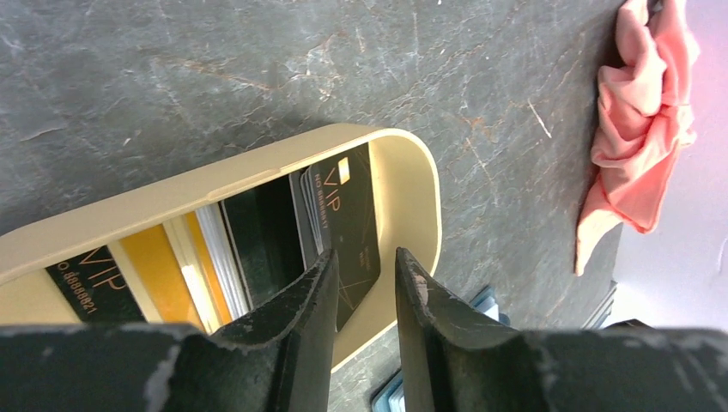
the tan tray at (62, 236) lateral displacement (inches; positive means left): 3.2
